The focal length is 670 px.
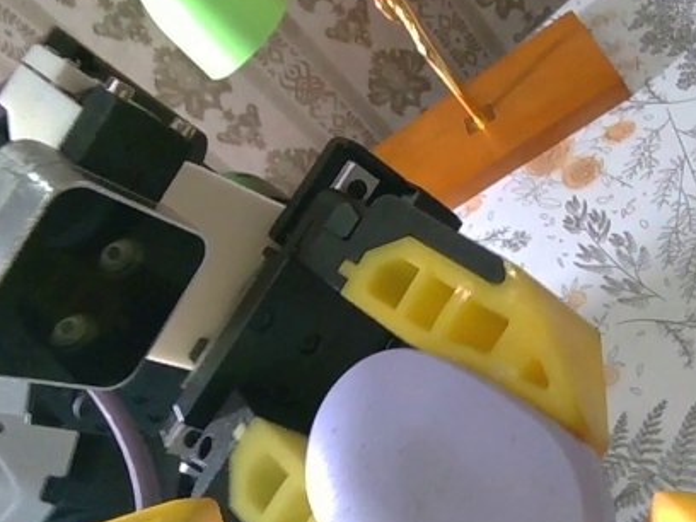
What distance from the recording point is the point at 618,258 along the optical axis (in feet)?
1.271

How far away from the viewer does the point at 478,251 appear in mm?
137

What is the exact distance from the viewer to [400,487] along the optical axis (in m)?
0.114

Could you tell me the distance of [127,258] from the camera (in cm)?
13.2

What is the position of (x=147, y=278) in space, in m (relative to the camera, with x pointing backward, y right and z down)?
(-0.135, -0.039, 0.004)

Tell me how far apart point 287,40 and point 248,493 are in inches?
21.19

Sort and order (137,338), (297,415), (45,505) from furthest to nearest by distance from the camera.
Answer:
(45,505) > (297,415) > (137,338)

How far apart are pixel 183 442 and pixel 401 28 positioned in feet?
1.786

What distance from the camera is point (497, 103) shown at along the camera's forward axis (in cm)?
53.2

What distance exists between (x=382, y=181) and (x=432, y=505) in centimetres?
9.5

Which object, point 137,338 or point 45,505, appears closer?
point 137,338

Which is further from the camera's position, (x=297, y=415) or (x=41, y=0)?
(x=41, y=0)

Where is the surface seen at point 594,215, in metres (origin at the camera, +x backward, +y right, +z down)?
(-0.419, 0.161, -0.030)

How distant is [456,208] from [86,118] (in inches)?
15.87

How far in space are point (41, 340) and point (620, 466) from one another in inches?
11.12

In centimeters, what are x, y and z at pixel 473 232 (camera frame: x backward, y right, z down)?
(-49.0, 9.4, -2.1)

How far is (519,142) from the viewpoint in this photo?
48.8 centimetres

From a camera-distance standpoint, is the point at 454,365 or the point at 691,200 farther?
the point at 691,200

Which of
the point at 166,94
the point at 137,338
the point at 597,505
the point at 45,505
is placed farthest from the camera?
the point at 166,94

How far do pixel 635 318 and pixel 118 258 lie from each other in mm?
305

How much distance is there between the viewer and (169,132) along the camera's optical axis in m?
0.147

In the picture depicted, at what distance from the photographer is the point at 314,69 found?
0.641 metres

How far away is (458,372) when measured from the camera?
11.7 cm
